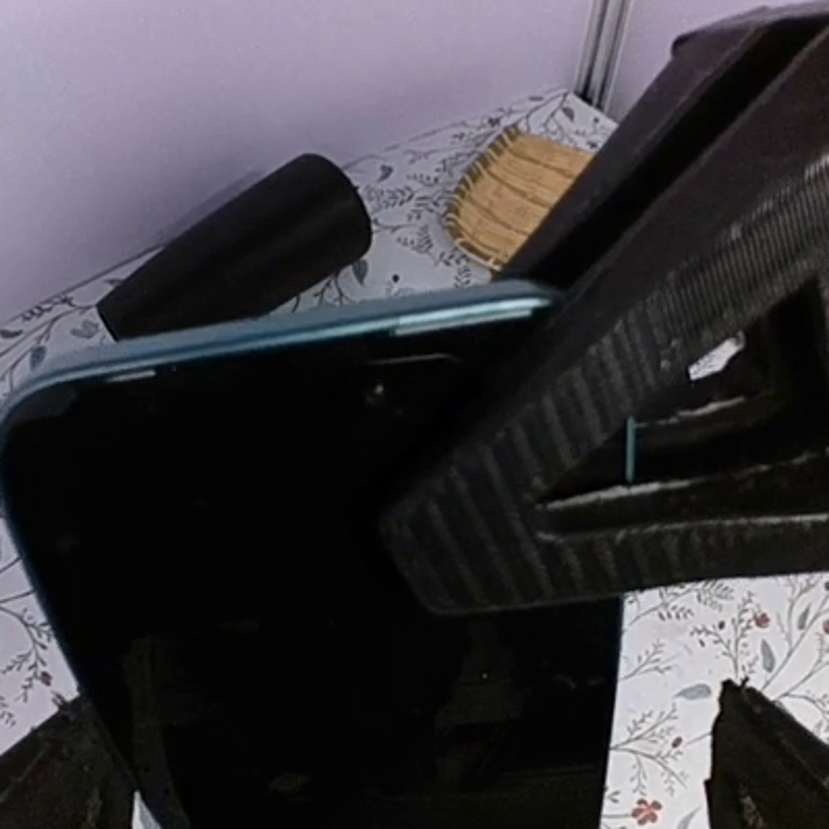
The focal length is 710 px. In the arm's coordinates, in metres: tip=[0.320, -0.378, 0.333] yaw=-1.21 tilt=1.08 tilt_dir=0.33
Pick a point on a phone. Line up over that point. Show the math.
Phone: pixel (260, 595)
Where the gripper would land: (420, 735)
Gap right in the image ≈ -0.020 m
Gap up in the image ≈ 0.012 m
Image right, in the arm's axes = (cos(yaw), sin(yaw)) = (cos(-1.21), sin(-1.21)) = (0.353, -0.936)
Image up, in the arm's axes = (-sin(yaw), cos(yaw)) = (0.936, 0.353)
Move = gap right × image right + gap up × image up = -0.020 × (0.353, -0.936) + 0.012 × (0.936, 0.353) = (0.004, 0.023) m
Target = tip + move = (0.320, -0.378) + (0.004, 0.023) = (0.324, -0.355) m
Distance to move = √(0.004² + 0.023²) = 0.023 m
Already lined up (within 0.02 m)? 0.023 ≥ 0.02, so no
